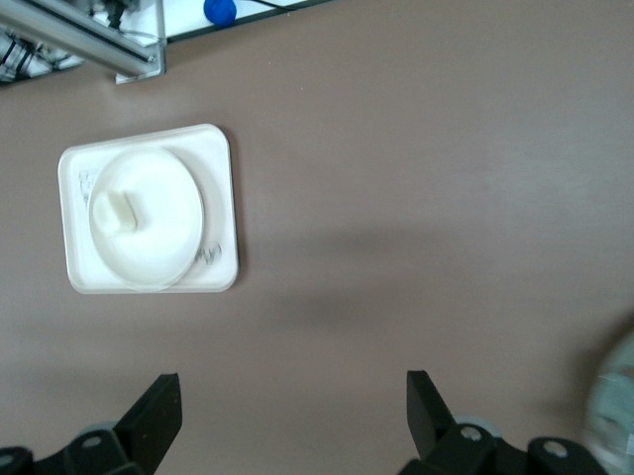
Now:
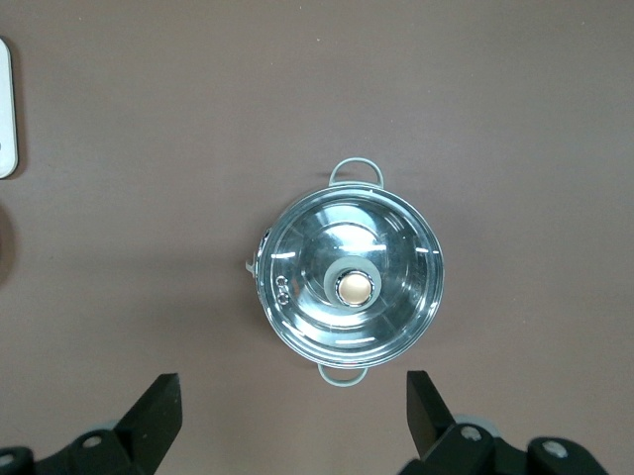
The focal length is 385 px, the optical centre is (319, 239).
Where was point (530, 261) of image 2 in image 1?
out of view
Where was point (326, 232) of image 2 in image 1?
out of view
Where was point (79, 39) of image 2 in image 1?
[301, 116]
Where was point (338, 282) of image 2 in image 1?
out of view
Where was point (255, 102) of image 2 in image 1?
[556, 166]
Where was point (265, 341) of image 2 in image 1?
out of view
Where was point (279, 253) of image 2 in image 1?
out of view
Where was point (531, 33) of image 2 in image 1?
out of view
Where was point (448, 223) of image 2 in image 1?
out of view
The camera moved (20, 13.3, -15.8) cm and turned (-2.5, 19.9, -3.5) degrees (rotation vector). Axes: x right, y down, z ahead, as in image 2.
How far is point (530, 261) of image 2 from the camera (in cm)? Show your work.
In image 1: out of view, so can't triangulate
Depth ≈ 62.6 cm
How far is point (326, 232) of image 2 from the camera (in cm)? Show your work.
In image 1: out of view, so can't triangulate
Depth ≈ 58.9 cm
